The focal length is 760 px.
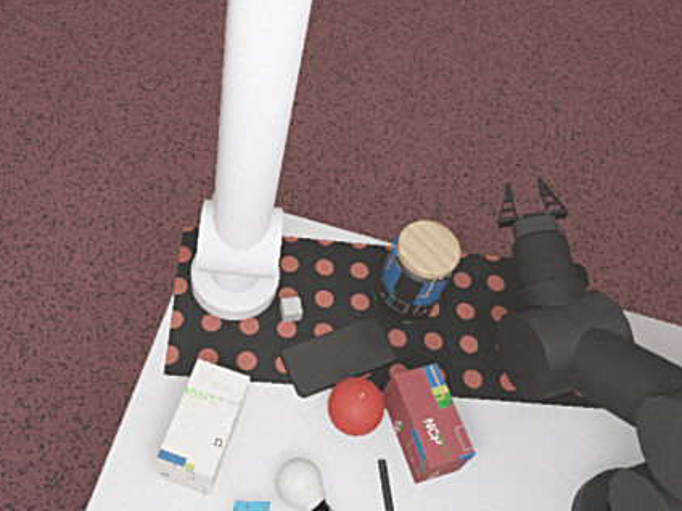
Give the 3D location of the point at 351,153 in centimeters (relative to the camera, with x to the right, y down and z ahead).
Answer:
(3.1, -30.2, 223.5)

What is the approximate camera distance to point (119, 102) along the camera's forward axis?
218.3cm

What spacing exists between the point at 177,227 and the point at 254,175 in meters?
1.247

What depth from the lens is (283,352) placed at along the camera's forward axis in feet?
3.373

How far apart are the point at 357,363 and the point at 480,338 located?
18.9 cm

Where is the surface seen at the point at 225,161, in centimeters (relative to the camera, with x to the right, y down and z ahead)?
(-12.2, -10.0, 79.6)

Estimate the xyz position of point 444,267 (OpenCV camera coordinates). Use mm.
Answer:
(132, 15, 983)

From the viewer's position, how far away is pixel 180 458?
0.859m

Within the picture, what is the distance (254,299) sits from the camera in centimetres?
103.1

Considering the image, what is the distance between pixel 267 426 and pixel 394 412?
0.164 metres

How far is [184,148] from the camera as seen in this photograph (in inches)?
84.13

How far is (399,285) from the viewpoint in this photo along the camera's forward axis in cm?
101.7

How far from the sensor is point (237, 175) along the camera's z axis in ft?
2.638

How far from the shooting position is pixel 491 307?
1134mm

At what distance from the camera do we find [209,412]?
0.892 meters
